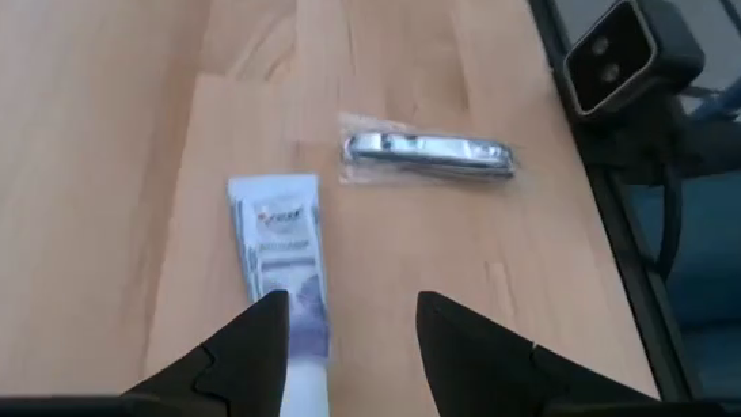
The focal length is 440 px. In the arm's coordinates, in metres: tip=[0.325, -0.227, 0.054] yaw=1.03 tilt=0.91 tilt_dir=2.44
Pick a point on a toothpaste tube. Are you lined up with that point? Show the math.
Toothpaste tube: pixel (274, 200)
Going straight down, the gripper lands at: (324, 356)
Error right in the image ≈ -0.018 m
Error up in the image ≈ 0.065 m
Image right, in the arm's axes = (cos(yaw), sin(yaw)) = (cos(1.03), sin(1.03)) = (0.515, 0.857)
Image up, in the arm's axes = (-sin(yaw), cos(yaw)) = (-0.857, 0.515)
Move = error right · image right + error up · image up = -0.018 · (0.515, 0.857) + 0.065 · (-0.857, 0.515) = (-0.065, 0.018) m
Target = tip + move = (0.325, -0.227) + (-0.065, 0.018) = (0.260, -0.209) m
Length of the move = √((-0.065)² + 0.018²) = 0.067 m
Lined up (within 0.02 m)? 0.067 ≥ 0.02, so no
